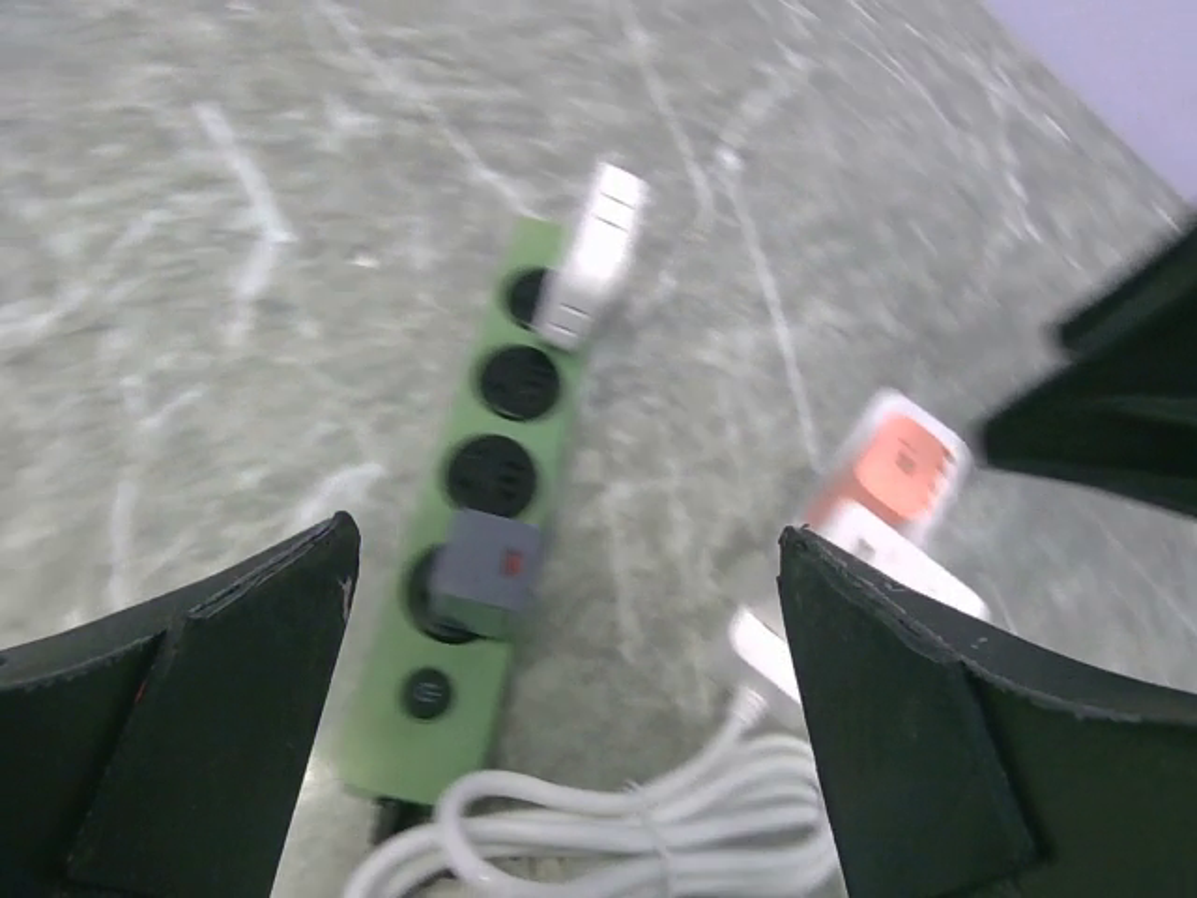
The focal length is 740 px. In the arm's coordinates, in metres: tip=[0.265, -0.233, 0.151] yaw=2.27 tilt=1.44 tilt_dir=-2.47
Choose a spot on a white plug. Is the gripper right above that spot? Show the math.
White plug: pixel (588, 279)
Spot straight below the gripper: (495, 677)
Offset right in the image: about 0.013 m
Offset up in the image: about 0.126 m
Image right, in the arm's axes = (cos(yaw), sin(yaw)) = (cos(2.27), sin(2.27)) = (-0.644, 0.765)
Image up, in the arm's axes = (-sin(yaw), cos(yaw)) = (-0.765, -0.644)
Move = offset right * image right + offset up * image up = 0.013 * (-0.644, 0.765) + 0.126 * (-0.765, -0.644) = (-0.105, -0.071) m
Goal = tip + move = (0.265, -0.233) + (-0.105, -0.071) = (0.160, -0.304) m
Length of the move = sqrt((-0.105)^2 + (-0.071)^2) = 0.127 m
Lined up (within 0.02 m)? 0.127 >= 0.02, so no
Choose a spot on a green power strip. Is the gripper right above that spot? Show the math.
Green power strip: pixel (421, 719)
Spot straight below the gripper: (495, 677)
Offset right in the image: about -0.022 m
Offset up in the image: about -0.015 m
Image right, in the arm's axes = (cos(yaw), sin(yaw)) = (cos(2.27), sin(2.27)) = (-0.644, 0.765)
Image up, in the arm's axes = (-sin(yaw), cos(yaw)) = (-0.765, -0.644)
Move = offset right * image right + offset up * image up = -0.022 * (-0.644, 0.765) + (-0.015) * (-0.765, -0.644) = (0.026, -0.007) m
Goal = tip + move = (0.265, -0.233) + (0.026, -0.007) = (0.291, -0.240) m
Length of the move = sqrt(0.026^2 + (-0.007)^2) = 0.027 m
Lined up (within 0.02 m)? 0.027 >= 0.02, so no
